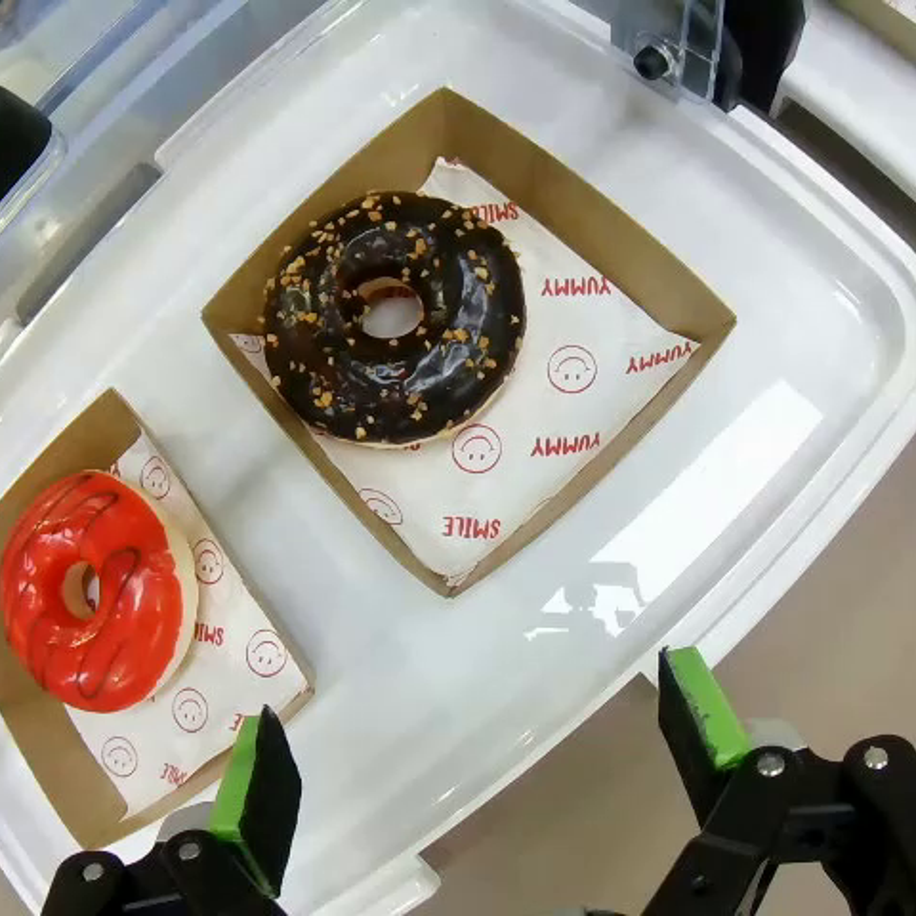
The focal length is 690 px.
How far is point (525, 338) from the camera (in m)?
0.246
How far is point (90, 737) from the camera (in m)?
0.261
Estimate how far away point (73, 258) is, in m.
0.296
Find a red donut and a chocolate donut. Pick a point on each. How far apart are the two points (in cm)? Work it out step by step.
Red donut: pixel (102, 659), depth ~ 23.6 cm
Chocolate donut: pixel (369, 390), depth ~ 22.6 cm
Difference across the image ~ 14.0 cm
Depth difference = 23.6 - 22.6 = 1.0 cm
Total distance = sqrt(difference across the image**2 + depth difference**2) = sqrt(14.0**2 + 1.0**2) = 14.0 cm
